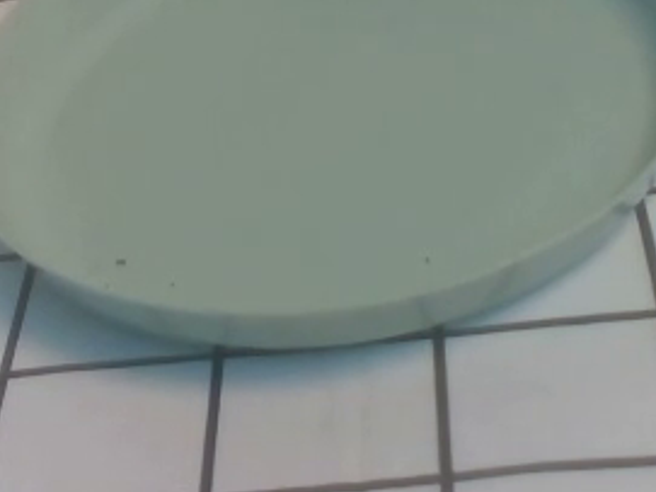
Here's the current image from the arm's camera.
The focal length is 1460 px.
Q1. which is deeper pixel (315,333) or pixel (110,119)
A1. I think pixel (110,119).

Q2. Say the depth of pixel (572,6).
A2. Approximately 41 centimetres.

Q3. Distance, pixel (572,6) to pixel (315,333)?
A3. Close to 14 centimetres.

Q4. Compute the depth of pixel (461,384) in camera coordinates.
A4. 32 centimetres, roughly.

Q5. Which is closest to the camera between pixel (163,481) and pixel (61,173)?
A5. Pixel (163,481), it seems.

